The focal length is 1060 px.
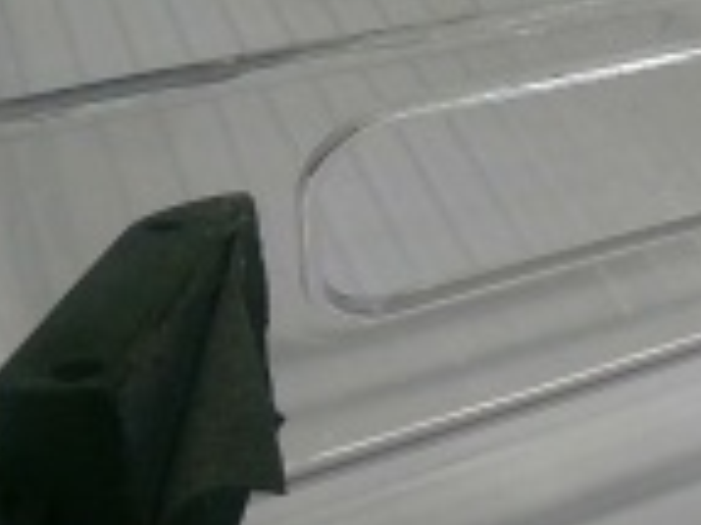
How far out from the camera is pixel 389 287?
18.3cm

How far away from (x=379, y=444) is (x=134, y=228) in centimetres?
7.1

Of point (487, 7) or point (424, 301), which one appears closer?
point (424, 301)

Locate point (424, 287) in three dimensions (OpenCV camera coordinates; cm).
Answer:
(1.3, 0.4, 17.9)

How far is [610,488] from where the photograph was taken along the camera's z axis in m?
0.157

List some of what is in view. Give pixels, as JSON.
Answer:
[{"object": "clear tray", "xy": [497, 26]}]

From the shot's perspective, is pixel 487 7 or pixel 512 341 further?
pixel 487 7

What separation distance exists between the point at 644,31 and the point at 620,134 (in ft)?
0.318

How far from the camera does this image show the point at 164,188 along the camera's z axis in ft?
0.344

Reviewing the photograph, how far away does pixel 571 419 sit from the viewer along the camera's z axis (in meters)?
0.165

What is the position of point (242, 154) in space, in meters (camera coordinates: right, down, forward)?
(-0.010, -0.010, 0.106)

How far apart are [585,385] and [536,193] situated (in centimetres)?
4.4

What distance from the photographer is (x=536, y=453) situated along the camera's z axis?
161 millimetres

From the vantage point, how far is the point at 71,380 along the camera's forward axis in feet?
0.254

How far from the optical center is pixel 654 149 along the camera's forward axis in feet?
0.681

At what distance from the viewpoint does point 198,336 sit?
0.295 feet
